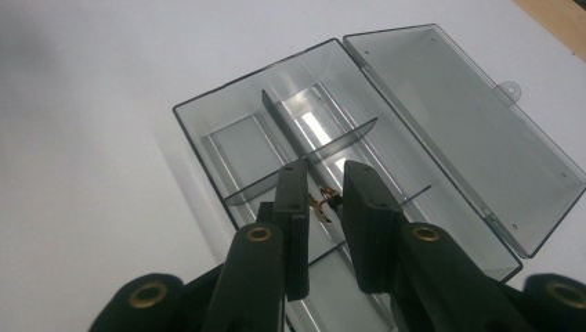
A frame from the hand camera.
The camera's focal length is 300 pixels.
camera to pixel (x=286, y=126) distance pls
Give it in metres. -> About 0.229 metres from the camera.
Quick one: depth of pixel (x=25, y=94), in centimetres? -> It's 22.9 centimetres away.
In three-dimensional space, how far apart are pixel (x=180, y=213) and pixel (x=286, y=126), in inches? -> approx 3.9 inches
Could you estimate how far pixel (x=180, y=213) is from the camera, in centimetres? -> Somewhere near 20.4 centimetres.
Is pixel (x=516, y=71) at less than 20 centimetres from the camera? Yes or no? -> no
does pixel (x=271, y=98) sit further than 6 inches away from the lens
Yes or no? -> yes
